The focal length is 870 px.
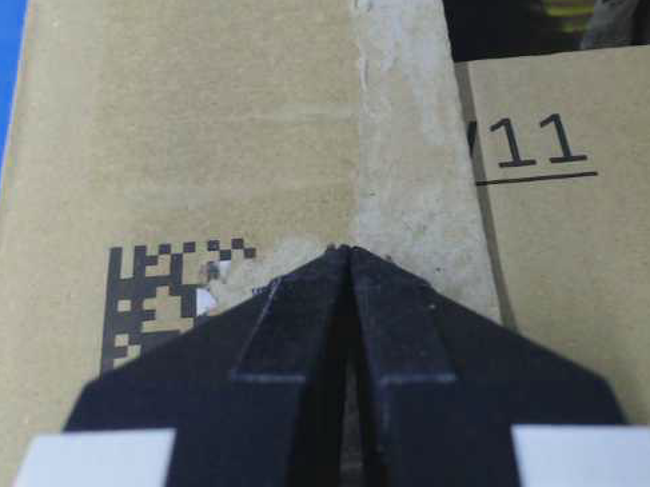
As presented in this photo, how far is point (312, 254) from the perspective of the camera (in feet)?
0.55

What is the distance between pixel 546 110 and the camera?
0.617 feet

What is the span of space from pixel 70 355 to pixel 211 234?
3.5 cm

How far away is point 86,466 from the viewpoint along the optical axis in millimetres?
81

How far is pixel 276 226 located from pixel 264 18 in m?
0.06

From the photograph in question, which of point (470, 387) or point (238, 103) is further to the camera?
point (238, 103)

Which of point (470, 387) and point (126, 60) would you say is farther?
point (126, 60)

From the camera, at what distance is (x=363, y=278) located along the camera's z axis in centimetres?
14.1

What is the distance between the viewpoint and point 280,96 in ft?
0.62

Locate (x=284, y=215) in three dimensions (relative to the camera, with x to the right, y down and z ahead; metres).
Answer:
(-0.008, -0.006, 0.171)

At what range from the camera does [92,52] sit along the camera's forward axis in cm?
20.0

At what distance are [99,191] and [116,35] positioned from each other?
1.73 inches

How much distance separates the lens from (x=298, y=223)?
17.0 centimetres

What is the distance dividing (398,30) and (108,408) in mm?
129

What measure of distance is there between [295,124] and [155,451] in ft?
0.36

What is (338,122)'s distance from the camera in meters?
0.18

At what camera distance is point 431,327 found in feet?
0.38

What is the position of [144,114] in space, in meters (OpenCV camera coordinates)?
(-0.039, -0.028, 0.189)

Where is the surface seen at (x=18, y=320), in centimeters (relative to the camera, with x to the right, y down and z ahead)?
(-5.8, 1.5, 16.5)

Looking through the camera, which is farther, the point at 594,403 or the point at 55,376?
the point at 55,376

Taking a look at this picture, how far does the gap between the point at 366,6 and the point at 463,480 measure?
14.3 cm
